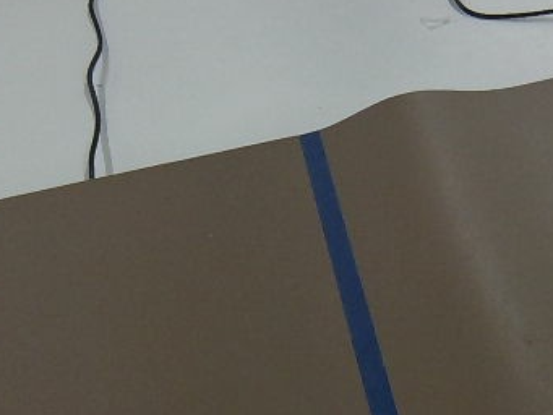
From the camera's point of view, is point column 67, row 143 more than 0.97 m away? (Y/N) N
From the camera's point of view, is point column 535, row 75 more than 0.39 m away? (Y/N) Y
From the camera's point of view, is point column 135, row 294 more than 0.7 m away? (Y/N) N
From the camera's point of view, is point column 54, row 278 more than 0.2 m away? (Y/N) Y
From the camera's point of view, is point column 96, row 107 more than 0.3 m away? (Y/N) Y
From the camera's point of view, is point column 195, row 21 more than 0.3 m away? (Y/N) Y
